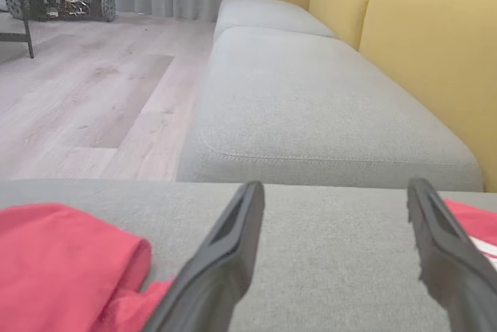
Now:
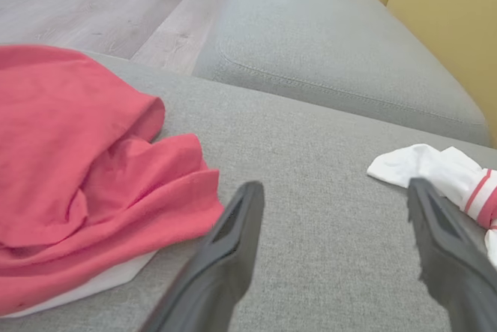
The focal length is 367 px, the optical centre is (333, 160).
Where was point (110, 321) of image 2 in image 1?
out of view
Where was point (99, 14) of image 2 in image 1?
[83, 106]
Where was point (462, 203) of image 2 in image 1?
hidden
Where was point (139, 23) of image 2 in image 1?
[123, 108]
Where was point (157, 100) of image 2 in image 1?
[142, 241]
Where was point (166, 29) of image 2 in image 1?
[151, 109]
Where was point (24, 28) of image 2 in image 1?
[11, 135]
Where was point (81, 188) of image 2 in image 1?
out of view
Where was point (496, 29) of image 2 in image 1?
[467, 65]
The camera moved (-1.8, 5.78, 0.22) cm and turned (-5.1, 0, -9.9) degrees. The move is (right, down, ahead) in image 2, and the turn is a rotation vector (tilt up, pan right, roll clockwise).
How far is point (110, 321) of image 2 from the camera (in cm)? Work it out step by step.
In image 1: out of view, so can't triangulate
Depth ≈ 17.0 cm
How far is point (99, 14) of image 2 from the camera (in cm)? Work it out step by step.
In image 1: (83, 106)
Lens distortion: too large to triangulate
Depth ≈ 134.7 cm
